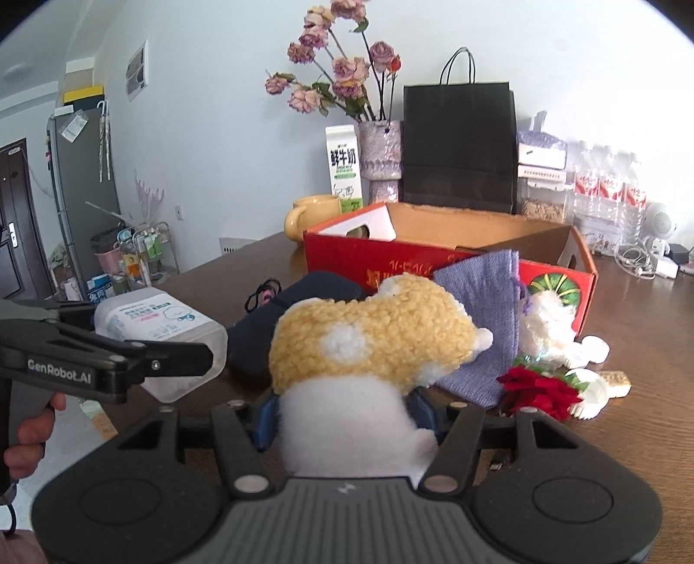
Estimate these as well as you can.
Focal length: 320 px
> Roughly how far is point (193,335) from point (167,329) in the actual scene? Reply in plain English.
The distance of point (193,335) from point (167,329) is about 1.6 cm.
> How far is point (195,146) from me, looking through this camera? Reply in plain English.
Relative to the camera, point (195,146) sits at a depth of 124.9 cm.
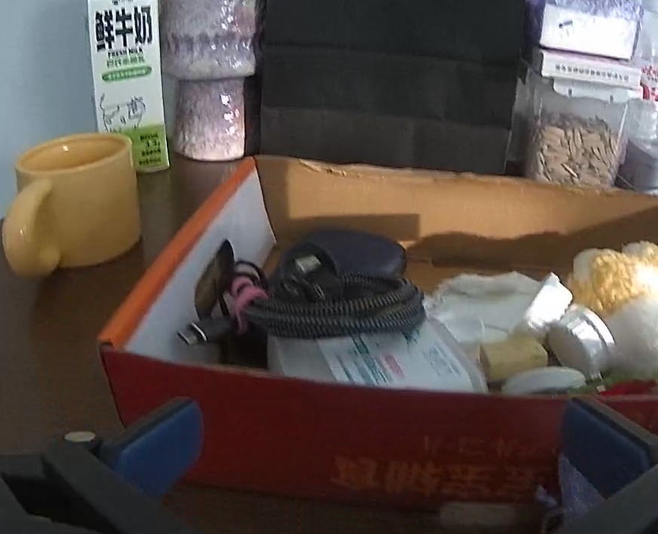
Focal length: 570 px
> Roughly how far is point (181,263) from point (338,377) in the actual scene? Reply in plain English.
The distance of point (181,263) from point (338,377) is about 9.7 cm.
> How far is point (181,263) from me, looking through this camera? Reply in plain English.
Relative to the camera, point (181,263) sits at a depth of 26.8 cm.
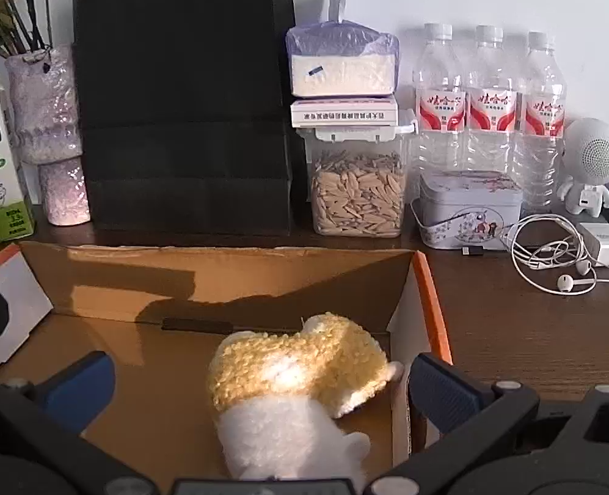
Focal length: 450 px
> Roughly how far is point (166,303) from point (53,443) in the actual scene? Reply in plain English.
The distance of point (166,303) from point (53,443) is about 29.2 cm.
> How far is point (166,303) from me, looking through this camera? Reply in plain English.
Relative to the camera, point (166,303) sits at a depth of 34.5 cm.
